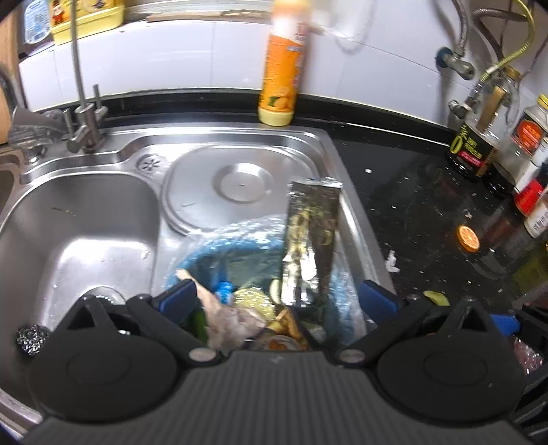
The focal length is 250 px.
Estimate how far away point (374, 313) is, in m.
0.115
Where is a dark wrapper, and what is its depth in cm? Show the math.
Position in the image: (312, 212)
Edge pixels: (283, 246), (333, 251)
Size in the image = √((333 - 283)² + (251 - 246)²) = 50 px
Actual size ≈ 4.7 cm
Depth = focal length × actual size / size in the image = 250 × 4.7 / 50 = 23.5 cm
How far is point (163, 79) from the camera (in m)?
0.352
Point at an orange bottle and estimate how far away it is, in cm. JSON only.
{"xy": [288, 37], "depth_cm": 28.5}
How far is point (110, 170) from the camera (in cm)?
30.2
